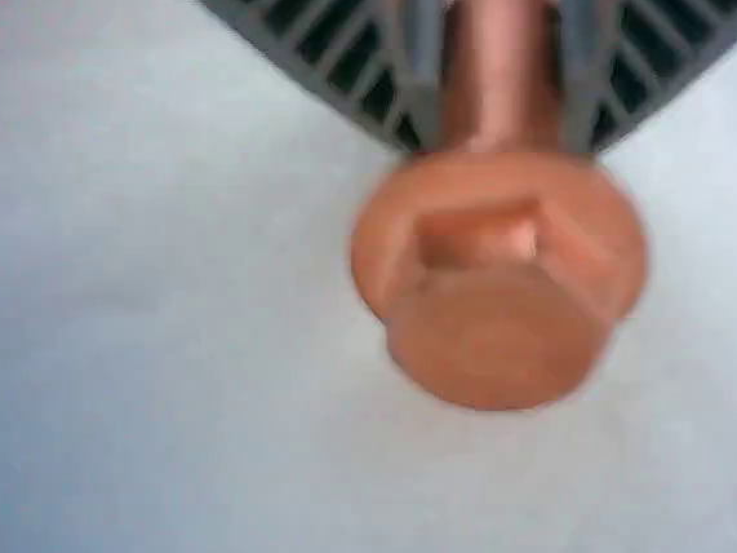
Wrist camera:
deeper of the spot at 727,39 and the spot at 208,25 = the spot at 208,25
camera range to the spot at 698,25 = 3 inches
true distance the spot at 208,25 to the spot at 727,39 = 4 inches
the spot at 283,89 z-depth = 5 inches
